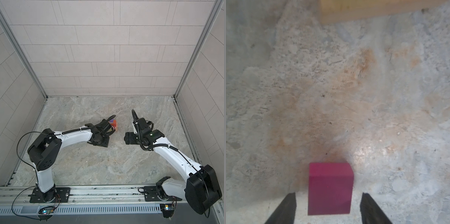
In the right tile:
What's the image-vertical offset of the magenta cube at pixel (330, 188) from the gripper's line in the wrist camera? No need to be exact. Answer: 11 millimetres up
lateral delta fingertips to the magenta cube at pixel (330, 188)
No need to be exact. Answer: 2 millimetres right
How far is the magenta cube at pixel (330, 188) from me, looking through this camera? No need to be exact. Answer: 89 millimetres
